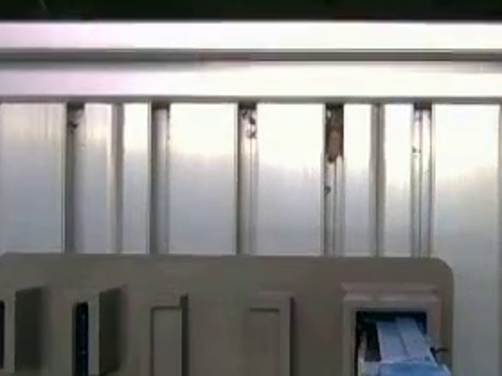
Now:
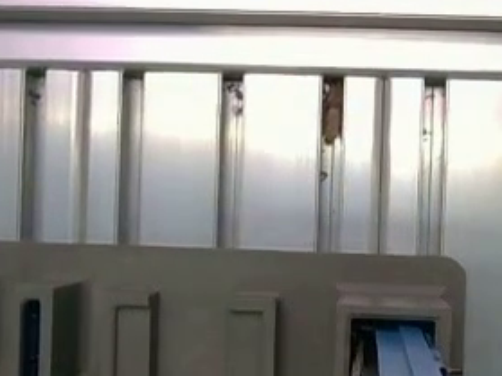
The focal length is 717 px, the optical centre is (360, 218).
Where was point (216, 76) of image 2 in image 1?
[232, 106]
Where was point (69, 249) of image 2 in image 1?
[110, 258]
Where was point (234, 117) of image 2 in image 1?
[248, 141]
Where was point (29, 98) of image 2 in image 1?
[69, 127]
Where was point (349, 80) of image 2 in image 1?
[348, 107]
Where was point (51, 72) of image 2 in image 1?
[88, 106]
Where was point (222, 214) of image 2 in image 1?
[240, 225]
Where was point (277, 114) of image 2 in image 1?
[287, 137]
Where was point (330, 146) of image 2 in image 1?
[332, 164]
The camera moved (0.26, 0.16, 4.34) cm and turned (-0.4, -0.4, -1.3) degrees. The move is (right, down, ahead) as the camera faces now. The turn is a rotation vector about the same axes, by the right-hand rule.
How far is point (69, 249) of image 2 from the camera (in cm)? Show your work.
In image 1: (110, 258)
Lens distortion: small
With the camera's turn undone = (110, 258) rotated by (0.4, 0.4, 1.3) degrees = (115, 247)
Disparity in x = 115 − 69 = 46 px
Pixels from centre = 115 − 360 = -245 px
Depth = (focal length × move right − pixels from centre × move ahead) ÷ disparity = (717 × 0.26 − (-245) × 4.34) ÷ 46 = (186.42 − (-1063.3)) ÷ 46 = 1249.72 ÷ 46 = 27.2 cm
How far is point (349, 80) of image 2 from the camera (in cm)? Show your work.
In image 1: (348, 107)
Lens distortion: small
With the camera's turn undone = (348, 107) rotated by (0.4, 0.4, 1.3) degrees = (356, 102)
Disparity in y = 102 − 80 = 22 px
Pixels from centre = 102 − 218 = -116 px
Depth = (focal length × move down − pixels from centre × move ahead) ÷ disparity = (717 × 0.16 − (-116) × 4.34) ÷ 22 = (114.72 − (-503.44)) ÷ 22 = 618.16 ÷ 22 = 28.1 cm
